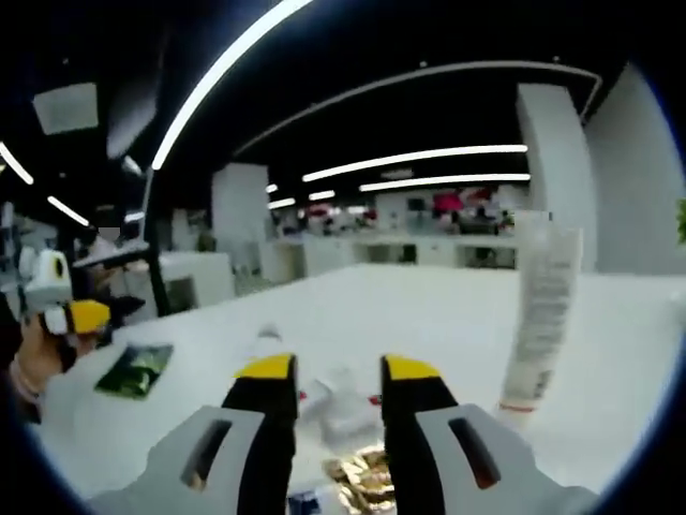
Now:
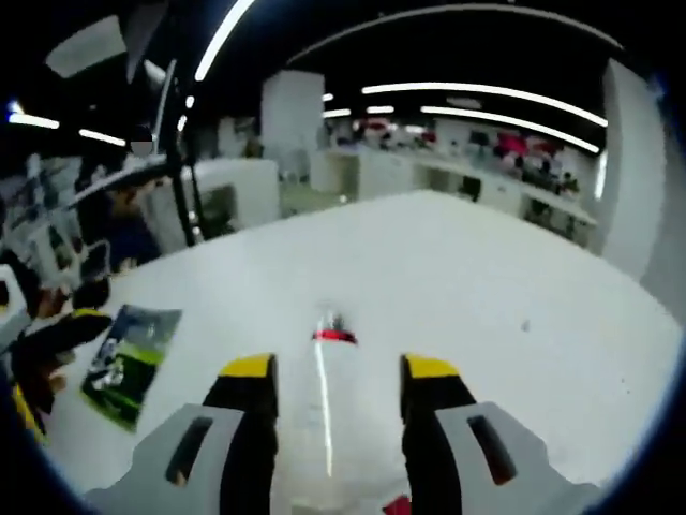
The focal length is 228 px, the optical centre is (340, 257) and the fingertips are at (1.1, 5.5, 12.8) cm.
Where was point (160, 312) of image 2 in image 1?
[157, 347]
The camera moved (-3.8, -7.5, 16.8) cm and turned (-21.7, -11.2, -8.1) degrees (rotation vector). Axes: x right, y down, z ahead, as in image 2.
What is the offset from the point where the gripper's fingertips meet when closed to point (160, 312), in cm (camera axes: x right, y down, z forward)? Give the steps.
Same point in image 1: (157, 347)
Lens distortion: too large to triangulate
Depth ≈ 22.1 cm
Right of the camera ≈ -23.4 cm
Down from the camera ≈ 7.2 cm
Offset = (right, down, depth) - fingertips = (-23.4, 7.2, 22.1) - (1.1, 5.5, 12.8) = (-24.5, 1.7, 9.3) cm
Would closing now pinch that exact spot? no
